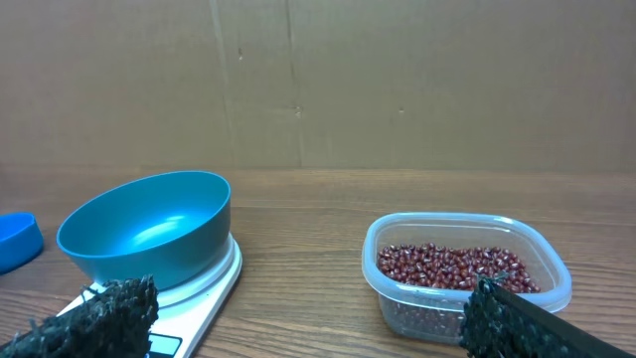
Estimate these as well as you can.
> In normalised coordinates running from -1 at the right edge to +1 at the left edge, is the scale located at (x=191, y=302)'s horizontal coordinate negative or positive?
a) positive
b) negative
a
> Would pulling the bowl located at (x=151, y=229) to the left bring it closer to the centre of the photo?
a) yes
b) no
b
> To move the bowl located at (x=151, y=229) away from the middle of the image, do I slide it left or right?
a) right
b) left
b
